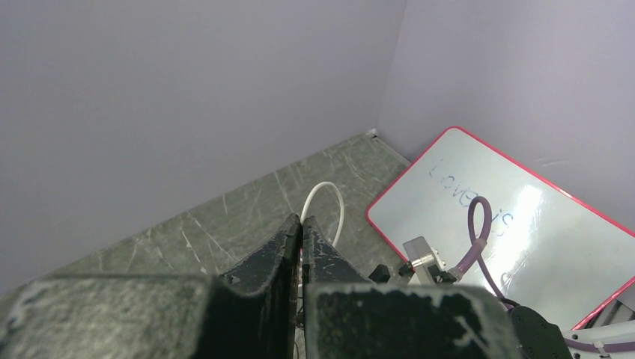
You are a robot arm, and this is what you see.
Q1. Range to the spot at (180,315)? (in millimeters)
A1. 32 mm

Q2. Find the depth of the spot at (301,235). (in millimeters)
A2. 119 mm

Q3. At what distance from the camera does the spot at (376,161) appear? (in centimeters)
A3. 92.8 cm

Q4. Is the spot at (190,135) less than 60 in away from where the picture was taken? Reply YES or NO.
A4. YES

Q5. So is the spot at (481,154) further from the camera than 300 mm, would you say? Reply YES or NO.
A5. YES

